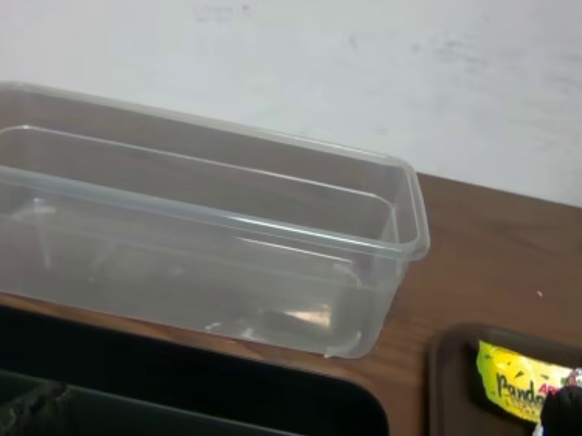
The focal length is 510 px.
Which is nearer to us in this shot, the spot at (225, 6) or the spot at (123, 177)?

The spot at (123, 177) is closer.

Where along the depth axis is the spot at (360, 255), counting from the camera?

The depth is 27.5 cm.

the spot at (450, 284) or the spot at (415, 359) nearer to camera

The spot at (415, 359) is closest.

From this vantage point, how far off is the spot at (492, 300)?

The spot at (492, 300) sits about 41.2 cm away.

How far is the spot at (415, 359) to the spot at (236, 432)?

Estimated: 13.5 cm.

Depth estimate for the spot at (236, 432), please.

The depth is 26.8 cm.

